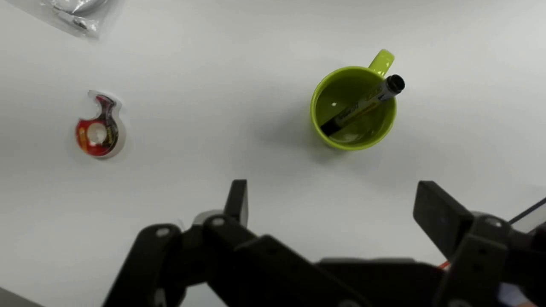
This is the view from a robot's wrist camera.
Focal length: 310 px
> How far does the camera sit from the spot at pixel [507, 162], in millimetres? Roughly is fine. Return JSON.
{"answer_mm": 388}
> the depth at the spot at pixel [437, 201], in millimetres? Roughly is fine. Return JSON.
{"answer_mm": 139}
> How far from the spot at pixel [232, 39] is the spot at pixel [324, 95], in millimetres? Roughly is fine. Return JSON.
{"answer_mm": 145}
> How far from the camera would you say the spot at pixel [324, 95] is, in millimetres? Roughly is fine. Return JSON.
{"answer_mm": 401}
